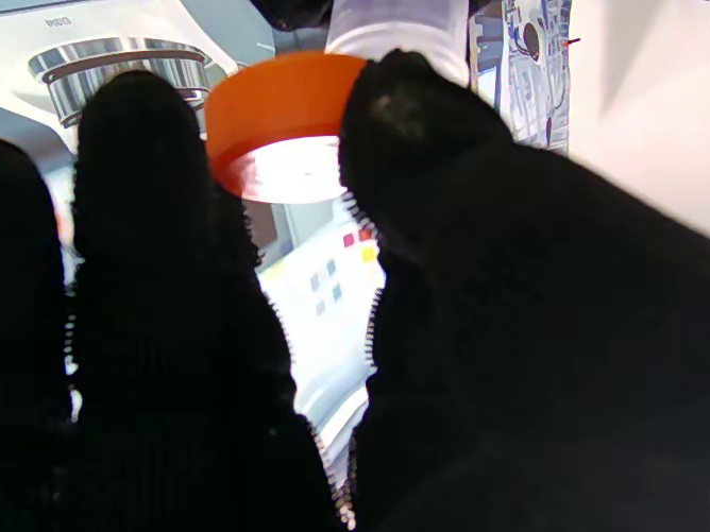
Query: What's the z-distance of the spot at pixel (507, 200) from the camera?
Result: around 0.2 feet
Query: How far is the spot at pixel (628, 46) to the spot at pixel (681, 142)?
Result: around 2.0 feet
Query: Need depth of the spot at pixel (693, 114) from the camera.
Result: around 11.1 feet
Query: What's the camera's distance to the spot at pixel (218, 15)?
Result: around 3.0 feet
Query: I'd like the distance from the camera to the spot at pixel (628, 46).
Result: around 11.2 feet
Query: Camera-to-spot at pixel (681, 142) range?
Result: around 11.4 feet
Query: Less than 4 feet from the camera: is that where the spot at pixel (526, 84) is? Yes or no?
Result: no
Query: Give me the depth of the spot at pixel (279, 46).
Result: around 3.6 feet
